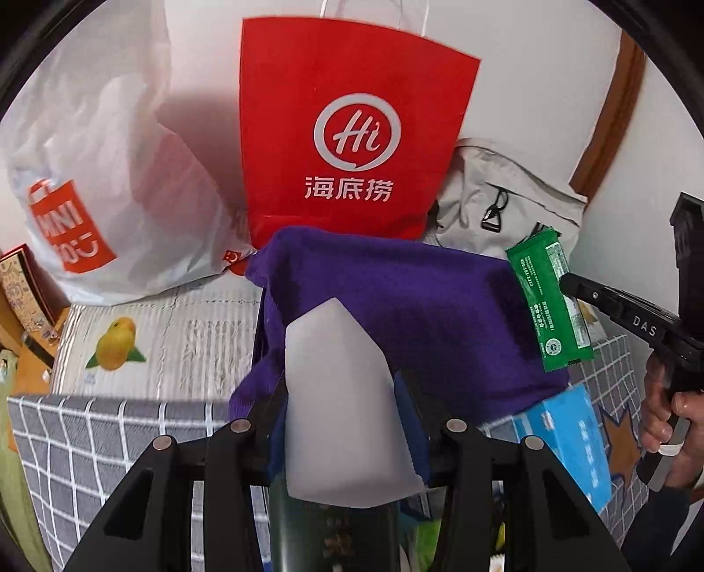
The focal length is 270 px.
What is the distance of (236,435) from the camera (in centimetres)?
6.8

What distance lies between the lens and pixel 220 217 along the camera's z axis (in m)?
0.27

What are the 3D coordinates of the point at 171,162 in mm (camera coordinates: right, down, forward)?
(-151, -123, 171)

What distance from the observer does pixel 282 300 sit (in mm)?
257

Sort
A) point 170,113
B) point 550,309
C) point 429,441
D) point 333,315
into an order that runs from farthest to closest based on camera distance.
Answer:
point 170,113 > point 550,309 > point 333,315 > point 429,441

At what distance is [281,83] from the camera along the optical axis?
17.1cm

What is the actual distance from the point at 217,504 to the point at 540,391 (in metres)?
0.32

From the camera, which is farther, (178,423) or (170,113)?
(170,113)

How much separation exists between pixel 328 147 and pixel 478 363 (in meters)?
0.28

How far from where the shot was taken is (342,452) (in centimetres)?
7.5

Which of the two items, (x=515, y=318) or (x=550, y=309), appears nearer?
(x=550, y=309)

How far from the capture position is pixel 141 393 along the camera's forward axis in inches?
7.48

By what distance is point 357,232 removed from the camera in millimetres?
327

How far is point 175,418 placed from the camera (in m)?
0.17

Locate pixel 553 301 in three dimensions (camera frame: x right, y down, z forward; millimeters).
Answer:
(187, -4, 195)

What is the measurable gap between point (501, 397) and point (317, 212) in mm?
291
